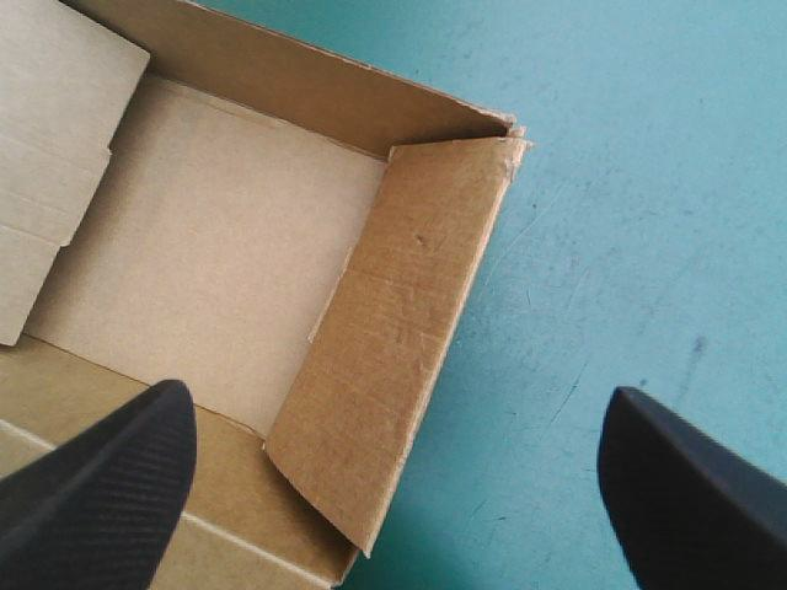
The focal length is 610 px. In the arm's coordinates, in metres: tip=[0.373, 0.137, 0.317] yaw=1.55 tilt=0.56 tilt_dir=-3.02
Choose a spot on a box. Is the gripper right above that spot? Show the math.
Box: at (274, 252)
Where the gripper would land: (419, 407)
Error right in the picture ≈ -0.092 m
Error up in the picture ≈ 0.085 m
Picture right, in the arm's axes = (cos(yaw), sin(yaw)) = (cos(1.55), sin(1.55)) = (0.021, 1.000)
Picture up, in the arm's axes = (-sin(yaw), cos(yaw)) = (-1.000, 0.021)
Move = error right × picture right + error up × picture up = -0.092 × (0.021, 1.000) + 0.085 × (-1.000, 0.021) = (-0.087, -0.090) m
New position = tip + move = (0.373, 0.137) + (-0.087, -0.090) = (0.286, 0.047) m
Distance to move = √((-0.087)² + (-0.090)²) = 0.125 m
Lined up (within 0.02 m)? 0.125 ≥ 0.02, so no
